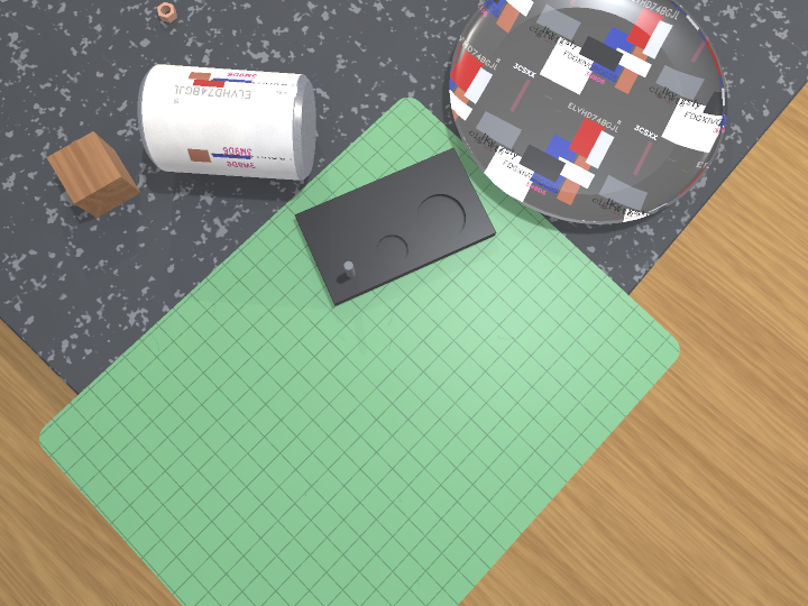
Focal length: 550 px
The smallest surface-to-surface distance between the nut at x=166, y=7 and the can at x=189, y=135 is 7.6cm.
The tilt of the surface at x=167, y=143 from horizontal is 51°.
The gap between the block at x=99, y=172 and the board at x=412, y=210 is 12.4cm.
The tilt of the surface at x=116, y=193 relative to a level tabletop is 90°.
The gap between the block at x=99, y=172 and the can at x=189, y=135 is 2.6cm.
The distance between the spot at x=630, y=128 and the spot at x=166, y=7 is 39.3cm.
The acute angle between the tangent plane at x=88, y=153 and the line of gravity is 90°.
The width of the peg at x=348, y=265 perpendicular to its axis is 0.6cm.
